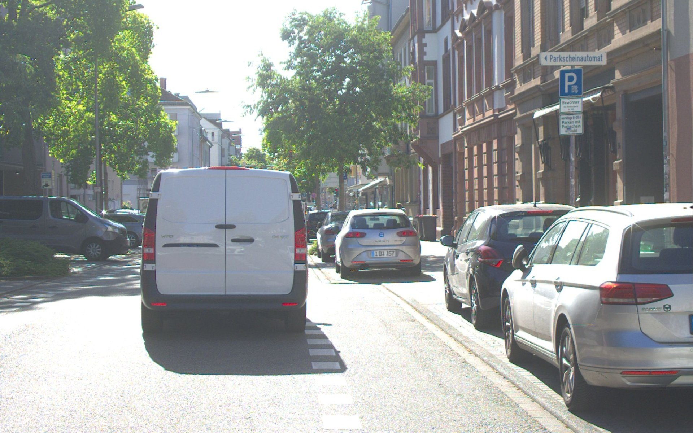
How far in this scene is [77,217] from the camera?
37251mm

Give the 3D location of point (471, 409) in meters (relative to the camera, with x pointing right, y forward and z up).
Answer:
(0.96, 9.30, -1.47)

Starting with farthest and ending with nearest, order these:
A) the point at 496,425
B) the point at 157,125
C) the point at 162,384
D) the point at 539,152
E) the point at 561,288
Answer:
the point at 157,125, the point at 539,152, the point at 162,384, the point at 561,288, the point at 496,425

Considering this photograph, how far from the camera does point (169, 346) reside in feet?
42.0

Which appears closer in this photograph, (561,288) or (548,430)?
(548,430)

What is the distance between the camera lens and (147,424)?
837 cm

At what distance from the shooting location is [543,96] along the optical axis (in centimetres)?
3212

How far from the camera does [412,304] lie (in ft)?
61.0

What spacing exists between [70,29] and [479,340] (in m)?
29.1

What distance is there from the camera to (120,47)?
41.3 meters

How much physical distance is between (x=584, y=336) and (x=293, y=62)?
34904mm

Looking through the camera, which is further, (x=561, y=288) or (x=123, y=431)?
(x=561, y=288)

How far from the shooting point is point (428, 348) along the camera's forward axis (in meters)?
13.0

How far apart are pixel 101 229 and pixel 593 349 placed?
30215mm

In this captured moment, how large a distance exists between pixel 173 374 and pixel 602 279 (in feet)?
14.0

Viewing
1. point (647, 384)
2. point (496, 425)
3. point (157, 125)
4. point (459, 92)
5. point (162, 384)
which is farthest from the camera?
point (157, 125)

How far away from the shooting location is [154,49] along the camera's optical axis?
45.2 metres

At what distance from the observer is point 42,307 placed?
59.0 ft

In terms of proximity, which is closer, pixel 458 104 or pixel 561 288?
pixel 561 288

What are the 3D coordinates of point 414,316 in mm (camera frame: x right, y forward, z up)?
(948, 16595, -1391)

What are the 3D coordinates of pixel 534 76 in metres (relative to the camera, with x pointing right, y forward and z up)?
(5.10, 33.10, 3.61)

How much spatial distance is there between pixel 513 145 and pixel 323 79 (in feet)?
21.9

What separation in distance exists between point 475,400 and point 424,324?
6.00 metres
